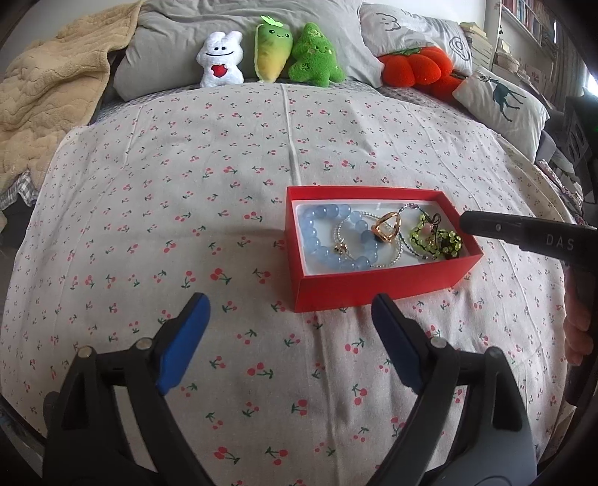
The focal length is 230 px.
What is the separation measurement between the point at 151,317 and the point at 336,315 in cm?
15.8

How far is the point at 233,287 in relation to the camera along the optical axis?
185 millimetres

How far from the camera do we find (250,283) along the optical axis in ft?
0.620

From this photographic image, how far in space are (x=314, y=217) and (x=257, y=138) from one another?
8.33 inches

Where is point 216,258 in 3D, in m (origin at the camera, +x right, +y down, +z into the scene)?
(-0.066, 0.020, 0.201)

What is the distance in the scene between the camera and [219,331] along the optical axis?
0.162 metres

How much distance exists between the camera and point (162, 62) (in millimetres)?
445

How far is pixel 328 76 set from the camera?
1.682ft

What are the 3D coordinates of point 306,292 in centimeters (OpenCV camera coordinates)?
(1.2, 3.9, 15.5)

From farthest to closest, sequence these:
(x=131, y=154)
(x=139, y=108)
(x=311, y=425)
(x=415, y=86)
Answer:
1. (x=415, y=86)
2. (x=139, y=108)
3. (x=131, y=154)
4. (x=311, y=425)

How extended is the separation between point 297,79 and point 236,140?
33.7cm

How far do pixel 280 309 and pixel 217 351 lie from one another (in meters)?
0.061

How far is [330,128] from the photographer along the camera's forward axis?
14.11 inches

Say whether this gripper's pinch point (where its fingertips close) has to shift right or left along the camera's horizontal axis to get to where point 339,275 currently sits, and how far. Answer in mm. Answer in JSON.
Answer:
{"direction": "right", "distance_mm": 32}

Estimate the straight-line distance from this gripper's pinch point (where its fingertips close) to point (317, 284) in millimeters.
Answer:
25

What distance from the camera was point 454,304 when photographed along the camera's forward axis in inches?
7.24

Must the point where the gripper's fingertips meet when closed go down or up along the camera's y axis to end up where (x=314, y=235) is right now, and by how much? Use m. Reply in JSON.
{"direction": "up", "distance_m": 0.035}

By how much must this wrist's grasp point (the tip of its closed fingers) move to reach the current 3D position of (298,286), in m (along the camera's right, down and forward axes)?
(0.006, -0.001, 0.021)

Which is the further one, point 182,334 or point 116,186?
point 116,186

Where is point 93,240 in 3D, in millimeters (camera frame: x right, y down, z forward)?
(-238, 5, 206)

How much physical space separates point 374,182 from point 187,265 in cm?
24.4

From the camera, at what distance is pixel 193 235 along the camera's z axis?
21.6 cm

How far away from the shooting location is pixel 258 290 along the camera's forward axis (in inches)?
7.33

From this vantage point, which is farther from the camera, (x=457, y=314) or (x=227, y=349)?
(x=457, y=314)

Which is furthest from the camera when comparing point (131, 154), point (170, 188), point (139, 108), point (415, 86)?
point (415, 86)

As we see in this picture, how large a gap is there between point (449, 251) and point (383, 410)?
14.9 cm

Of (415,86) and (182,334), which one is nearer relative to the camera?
(182,334)
